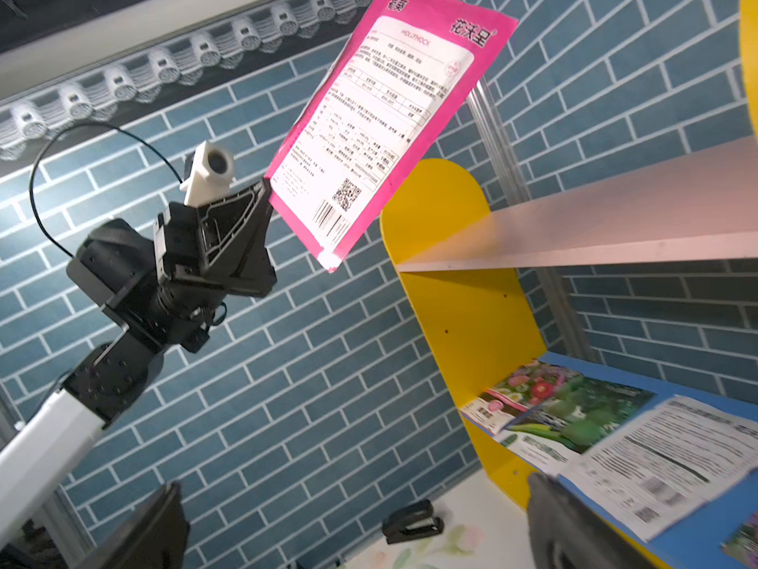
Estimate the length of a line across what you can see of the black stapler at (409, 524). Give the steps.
Real size ≈ 9.6 cm
Opposite edges: (383, 534), (435, 516)
Apparent size = √((435 − 383)² + (534 − 516)²) = 55 px
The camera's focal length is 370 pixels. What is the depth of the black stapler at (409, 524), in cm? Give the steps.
Distance from the camera = focal length × real size / apparent size = 370 × 9.6 / 55 = 64.6 cm
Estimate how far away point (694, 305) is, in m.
0.558
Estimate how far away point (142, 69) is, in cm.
63.7
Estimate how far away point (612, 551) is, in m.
0.068
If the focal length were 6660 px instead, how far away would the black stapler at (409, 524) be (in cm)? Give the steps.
Distance from the camera = focal length × real size / apparent size = 6660 × 9.6 / 55 = 1162.5 cm
